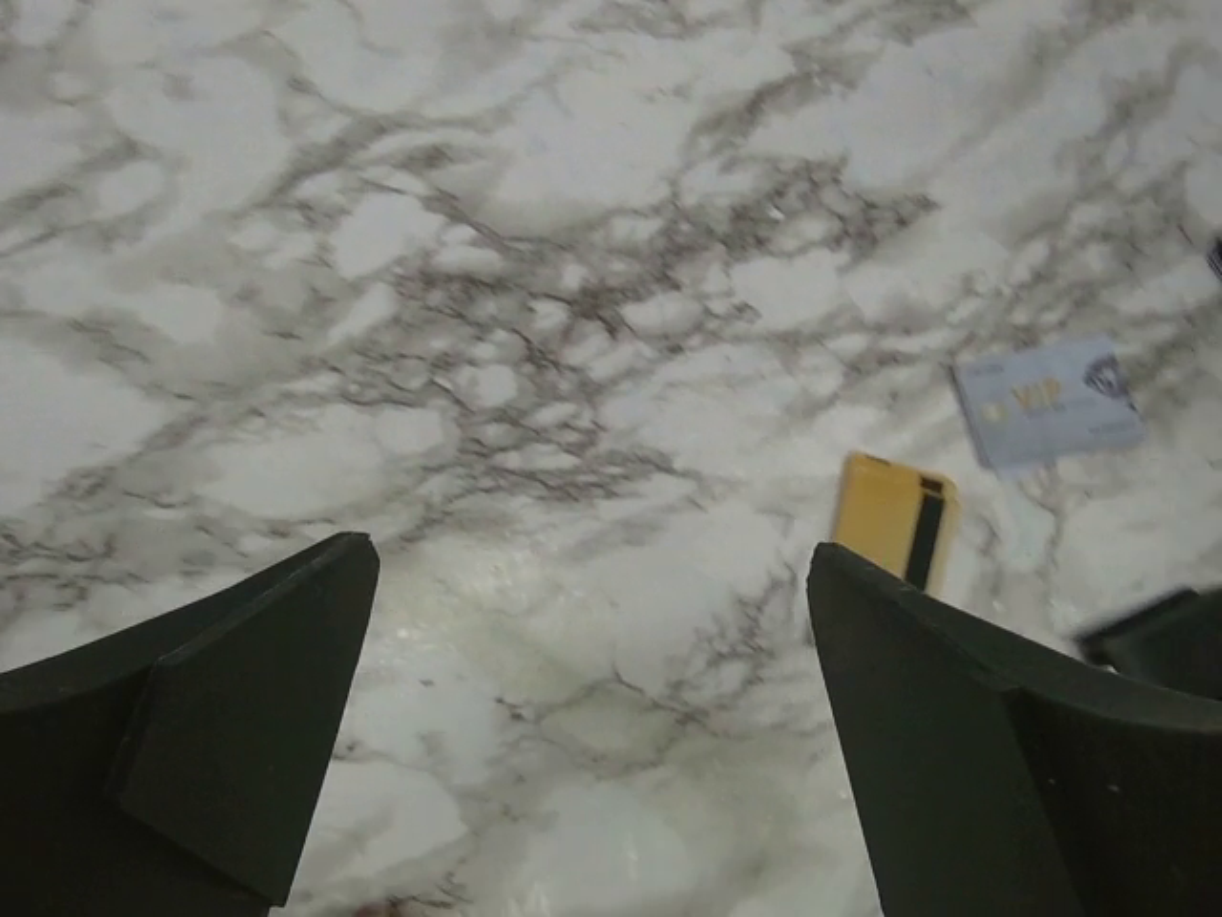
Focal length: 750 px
Q: Grasp planning: width of the grey card, in cm? Round it. Return JSON.
A: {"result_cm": 6}
Q: Distance of the grey card from the lens, in cm? Round it. Return JSON.
A: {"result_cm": 37}
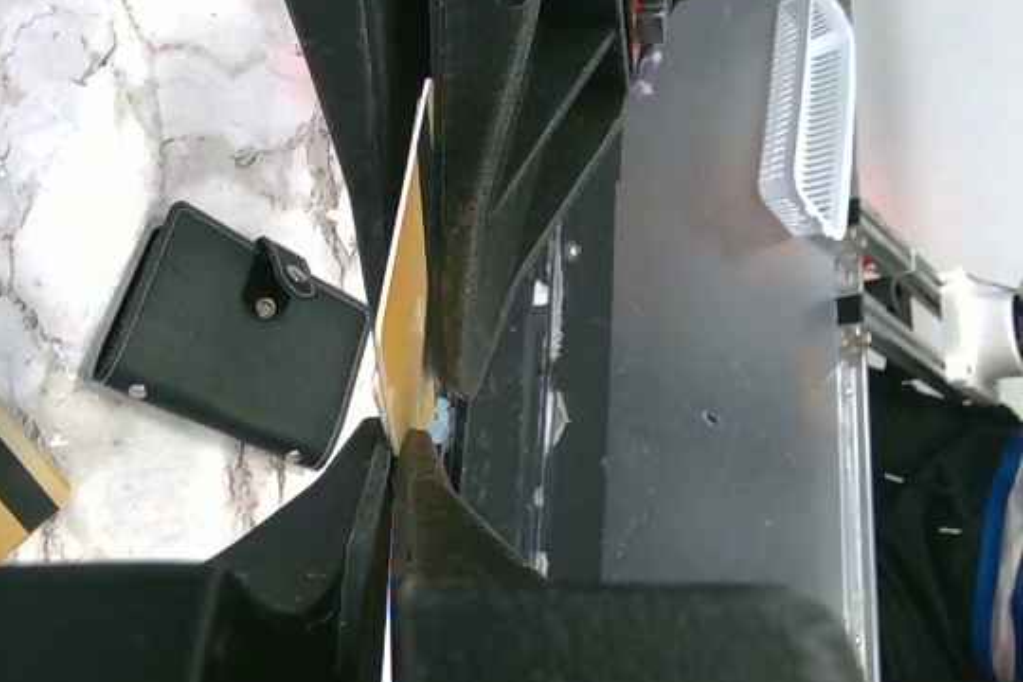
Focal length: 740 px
Q: Grasp planning: width of the smaller black case located at (230, 338), in cm? Round it. Return JSON.
A: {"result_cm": 11}
Q: Distance of the gold card located at (406, 394) from the lens, in cm? Round it. Return JSON.
A: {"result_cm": 13}
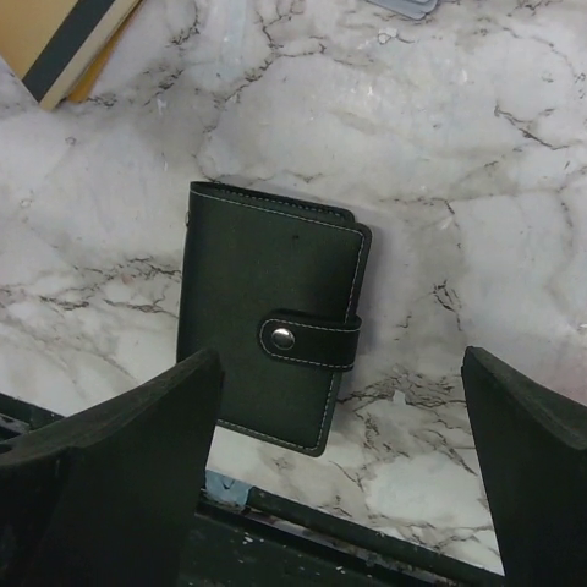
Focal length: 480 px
Q: Grasp planning: width of the black card holder, in cm? Round it. Return JSON.
A: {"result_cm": 8}
Q: Distance of the black card holder from the lens, in cm? Round it. Return JSON.
A: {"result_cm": 19}
